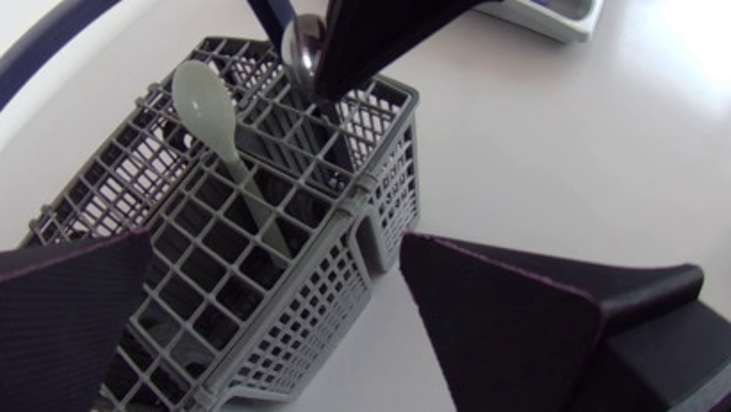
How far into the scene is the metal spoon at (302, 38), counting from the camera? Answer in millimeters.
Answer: 145
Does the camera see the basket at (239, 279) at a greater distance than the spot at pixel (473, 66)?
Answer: nope
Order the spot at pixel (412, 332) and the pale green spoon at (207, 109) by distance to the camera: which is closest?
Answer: pale green spoon at (207, 109)
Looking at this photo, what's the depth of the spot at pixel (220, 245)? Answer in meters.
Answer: 0.161
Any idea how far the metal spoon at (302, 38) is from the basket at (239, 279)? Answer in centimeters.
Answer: 9.6
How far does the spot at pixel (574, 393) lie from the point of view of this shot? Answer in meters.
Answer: 0.050
